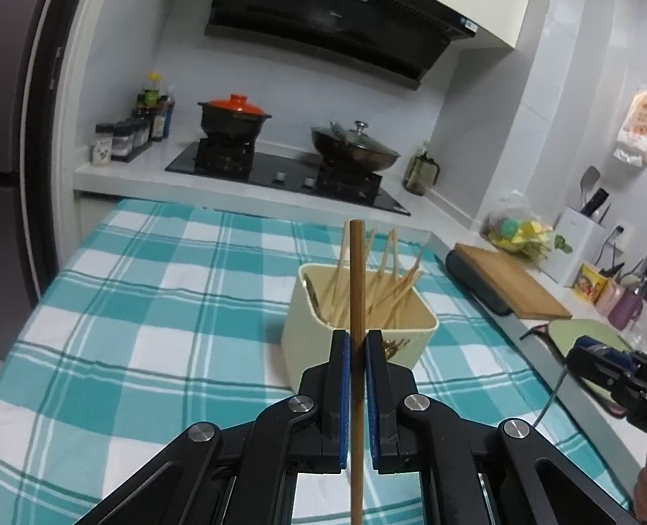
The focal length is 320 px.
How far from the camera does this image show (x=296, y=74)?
1117mm

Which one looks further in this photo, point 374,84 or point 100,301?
point 374,84

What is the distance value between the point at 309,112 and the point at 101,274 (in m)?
1.041

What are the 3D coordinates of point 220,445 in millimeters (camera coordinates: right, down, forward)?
(-26, 44, 67)

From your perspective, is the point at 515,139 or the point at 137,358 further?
the point at 515,139

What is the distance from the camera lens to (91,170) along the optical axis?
64.7 centimetres

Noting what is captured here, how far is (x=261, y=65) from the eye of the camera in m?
1.072

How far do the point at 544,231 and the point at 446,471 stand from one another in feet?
3.364

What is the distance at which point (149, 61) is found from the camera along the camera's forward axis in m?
0.893

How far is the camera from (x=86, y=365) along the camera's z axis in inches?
11.76

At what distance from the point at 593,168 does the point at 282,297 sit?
1114mm

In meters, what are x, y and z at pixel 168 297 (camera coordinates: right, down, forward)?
(-0.240, 0.054, 0.454)

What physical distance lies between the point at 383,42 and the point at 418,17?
0.170 metres

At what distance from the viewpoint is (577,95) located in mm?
757

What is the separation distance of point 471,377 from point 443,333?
0.110 metres

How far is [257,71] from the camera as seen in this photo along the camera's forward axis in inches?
42.56

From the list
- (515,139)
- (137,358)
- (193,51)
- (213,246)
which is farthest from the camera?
(193,51)

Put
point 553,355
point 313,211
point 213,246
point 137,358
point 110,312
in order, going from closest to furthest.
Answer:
point 137,358 → point 110,312 → point 553,355 → point 213,246 → point 313,211

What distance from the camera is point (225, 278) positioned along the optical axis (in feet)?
1.777

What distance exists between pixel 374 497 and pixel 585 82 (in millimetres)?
1315

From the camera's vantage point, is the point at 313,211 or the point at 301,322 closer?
the point at 301,322

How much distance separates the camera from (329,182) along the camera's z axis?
102.9 centimetres

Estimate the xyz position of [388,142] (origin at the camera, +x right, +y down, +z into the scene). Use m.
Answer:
(0.280, -0.534, 1.337)
